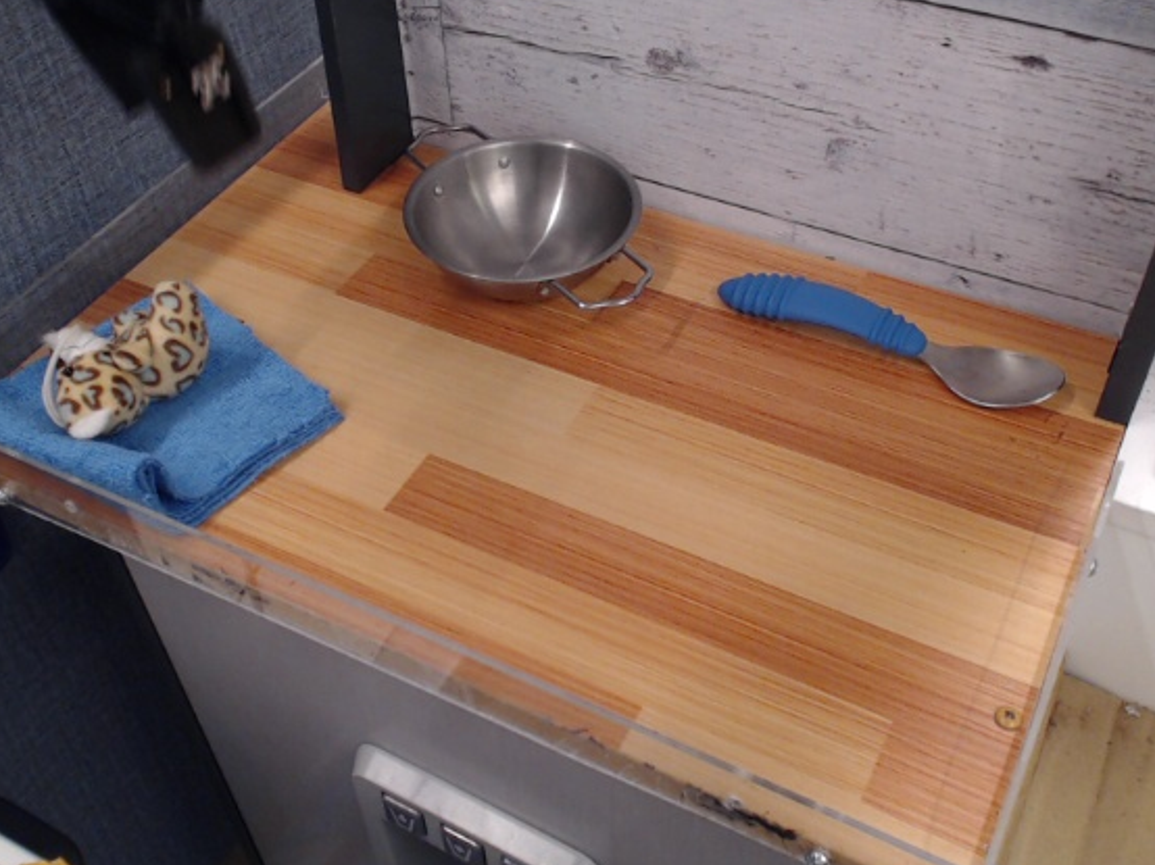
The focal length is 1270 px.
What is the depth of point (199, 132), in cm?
41.2
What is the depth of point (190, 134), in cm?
40.1
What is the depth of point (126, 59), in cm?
44.6
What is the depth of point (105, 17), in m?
0.411
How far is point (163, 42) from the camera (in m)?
0.380
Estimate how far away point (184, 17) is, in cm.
36.7
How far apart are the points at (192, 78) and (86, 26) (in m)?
0.078
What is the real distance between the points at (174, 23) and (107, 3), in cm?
3.0
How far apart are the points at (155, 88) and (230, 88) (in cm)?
3.0
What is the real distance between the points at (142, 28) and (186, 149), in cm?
4.7
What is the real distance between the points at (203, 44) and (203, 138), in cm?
3.7
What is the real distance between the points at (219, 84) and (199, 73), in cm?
0.8
